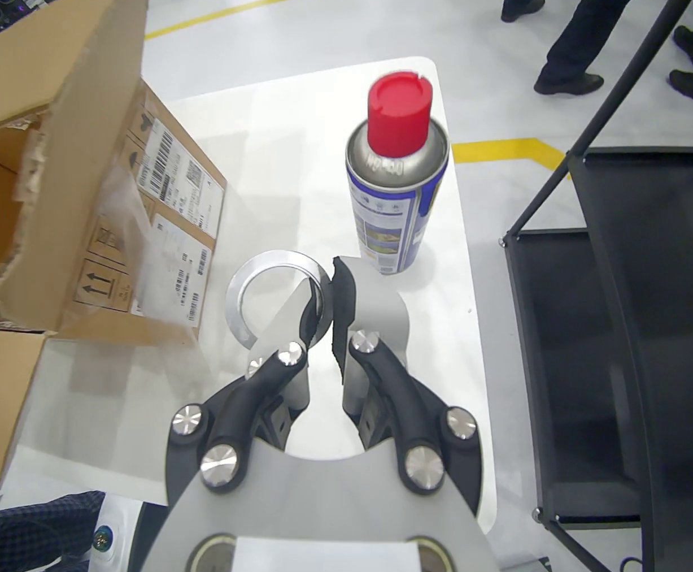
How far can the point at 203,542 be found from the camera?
0.154ft

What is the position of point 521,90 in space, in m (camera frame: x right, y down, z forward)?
(0.707, -0.786, 1.028)

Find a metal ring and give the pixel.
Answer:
(233, 301)

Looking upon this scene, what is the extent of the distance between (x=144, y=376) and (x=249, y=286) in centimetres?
16.6

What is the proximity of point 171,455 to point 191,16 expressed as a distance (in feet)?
9.094

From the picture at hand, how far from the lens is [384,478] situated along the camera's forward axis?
58 millimetres

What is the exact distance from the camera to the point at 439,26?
4.032 feet

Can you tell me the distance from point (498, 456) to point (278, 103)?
37.42 inches

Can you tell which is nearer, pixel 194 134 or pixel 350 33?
pixel 194 134

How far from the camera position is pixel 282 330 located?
0.096m

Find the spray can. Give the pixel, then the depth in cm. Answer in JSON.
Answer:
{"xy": [397, 217], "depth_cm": 17.8}

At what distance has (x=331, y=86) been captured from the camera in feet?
1.267

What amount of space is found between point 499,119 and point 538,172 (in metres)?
0.276

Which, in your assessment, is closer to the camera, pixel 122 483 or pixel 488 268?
pixel 122 483

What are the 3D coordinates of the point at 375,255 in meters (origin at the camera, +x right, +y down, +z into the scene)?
(0.026, -0.029, 0.253)

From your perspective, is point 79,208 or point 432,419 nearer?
point 432,419

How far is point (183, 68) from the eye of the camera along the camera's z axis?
1.495 meters

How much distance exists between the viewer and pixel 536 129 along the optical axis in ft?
3.146

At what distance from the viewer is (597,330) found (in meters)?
0.706
